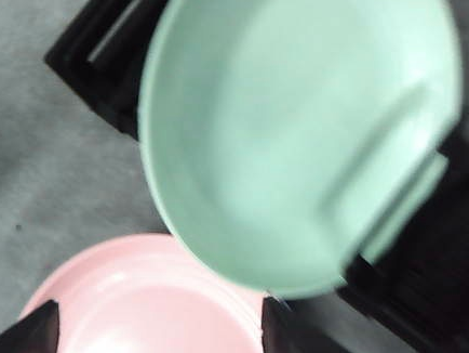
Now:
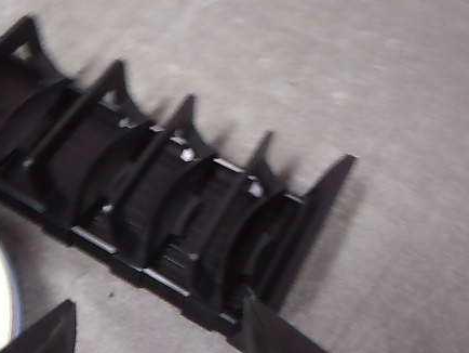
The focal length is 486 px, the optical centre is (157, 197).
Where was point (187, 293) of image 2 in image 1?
out of view
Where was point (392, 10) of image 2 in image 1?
out of view
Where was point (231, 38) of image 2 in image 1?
out of view
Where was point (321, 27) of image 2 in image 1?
out of view
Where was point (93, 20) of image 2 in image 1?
out of view
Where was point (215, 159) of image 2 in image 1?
out of view
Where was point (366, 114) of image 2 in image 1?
out of view
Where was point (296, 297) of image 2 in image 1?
out of view
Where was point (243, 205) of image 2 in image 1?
out of view
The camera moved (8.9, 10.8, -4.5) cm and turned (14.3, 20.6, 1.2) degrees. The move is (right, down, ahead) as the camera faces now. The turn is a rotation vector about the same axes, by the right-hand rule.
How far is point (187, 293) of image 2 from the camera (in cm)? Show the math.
Match in image 1: out of view, so can't triangulate
Depth by eye ≈ 31.1 cm
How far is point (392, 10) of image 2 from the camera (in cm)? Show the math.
Match in image 1: out of view, so can't triangulate
Depth by eye ≈ 46.8 cm
